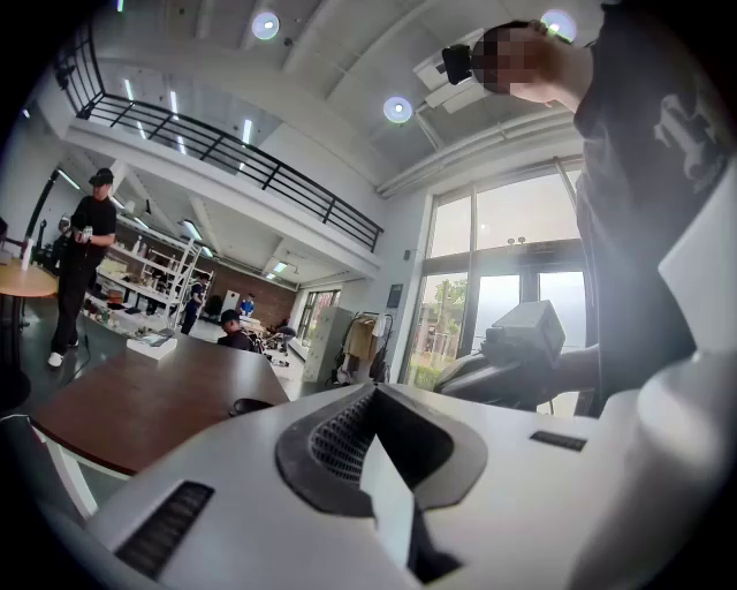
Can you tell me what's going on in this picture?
It's a fisheye view of a bright, high-ceilinged workshop with a brown table, cluttered shelves, a railed upper level and several people, one of them standing close by on the right.
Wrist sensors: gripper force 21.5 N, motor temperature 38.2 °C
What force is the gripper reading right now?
The gripper force reads 21.5 N.
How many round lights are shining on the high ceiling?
Three round lights.
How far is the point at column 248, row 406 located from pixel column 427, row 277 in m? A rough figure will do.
around 3.8 meters
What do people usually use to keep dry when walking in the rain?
An umbrella or a raincoat.
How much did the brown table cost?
I can't tell what the table cost from a photo.
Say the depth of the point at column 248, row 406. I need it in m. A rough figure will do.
around 0.6 meters
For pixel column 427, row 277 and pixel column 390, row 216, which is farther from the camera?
pixel column 390, row 216
